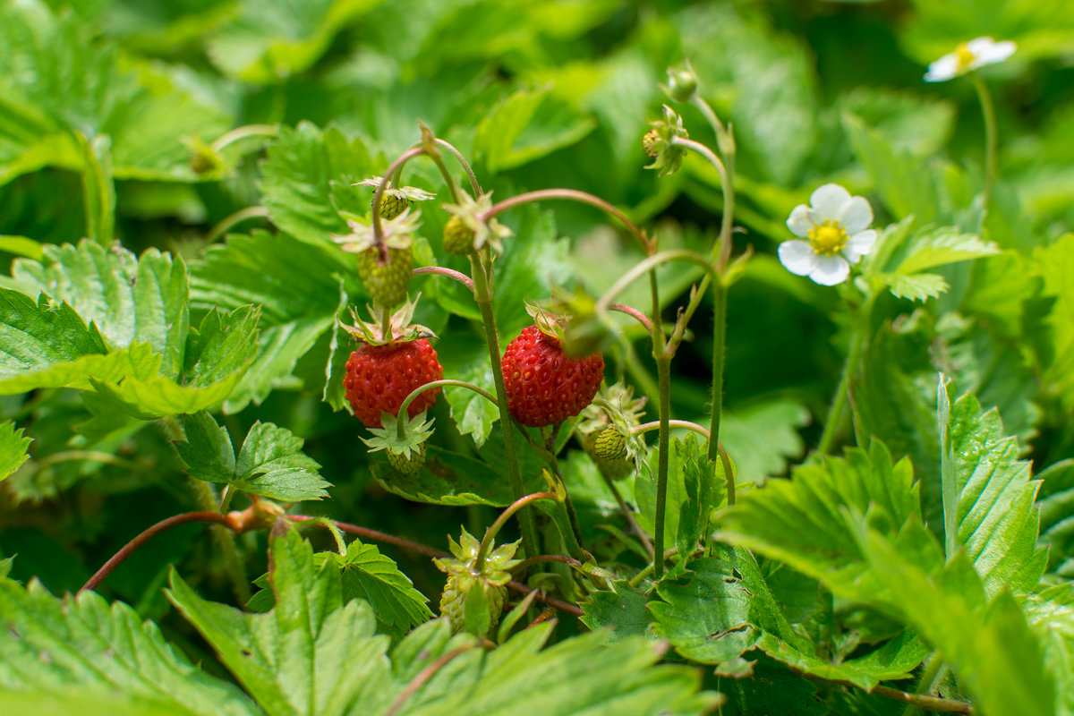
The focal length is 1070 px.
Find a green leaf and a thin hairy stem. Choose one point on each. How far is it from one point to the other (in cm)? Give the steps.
Green leaf: pixel (758, 622), depth ≈ 12.6 cm
Thin hairy stem: pixel (500, 400), depth ≈ 12.9 cm
Gap in the image plane ≈ 4.0 cm
Depth gap = 12.9 − 12.6 = 0.3 cm
Total distance = √(gap in the image plane² + depth gap²) = √(4.0² + 0.3²) = 4.0 cm
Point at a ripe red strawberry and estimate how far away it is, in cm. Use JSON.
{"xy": [547, 379], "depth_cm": 12.9}
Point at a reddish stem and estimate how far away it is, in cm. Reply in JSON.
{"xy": [377, 536], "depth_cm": 14.1}
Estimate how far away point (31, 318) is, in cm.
13.4
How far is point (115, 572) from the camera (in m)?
0.16
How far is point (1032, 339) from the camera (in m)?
0.18
